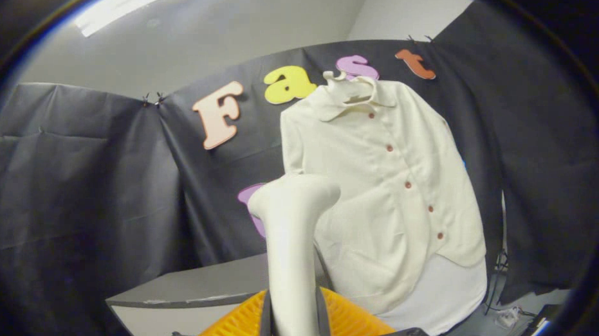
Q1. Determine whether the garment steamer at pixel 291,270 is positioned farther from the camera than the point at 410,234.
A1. nope

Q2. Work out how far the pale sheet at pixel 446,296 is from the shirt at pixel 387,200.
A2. The Euclidean distance from the pale sheet at pixel 446,296 to the shirt at pixel 387,200 measures 30.4 centimetres.

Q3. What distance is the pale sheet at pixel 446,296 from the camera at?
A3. The camera's distance to the pale sheet at pixel 446,296 comes out to 29.8 centimetres.

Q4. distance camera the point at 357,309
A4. The photo places the point at 357,309 at a depth of 9.2 centimetres.

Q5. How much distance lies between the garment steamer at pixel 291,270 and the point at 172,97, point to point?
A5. The straight-line distance between the garment steamer at pixel 291,270 and the point at 172,97 is 119.5 centimetres.

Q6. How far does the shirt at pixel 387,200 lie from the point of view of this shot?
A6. The camera is separated from the shirt at pixel 387,200 by 40.9 centimetres.

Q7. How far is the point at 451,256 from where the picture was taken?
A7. From where the picture was taken, the point at 451,256 is about 34.8 centimetres away.

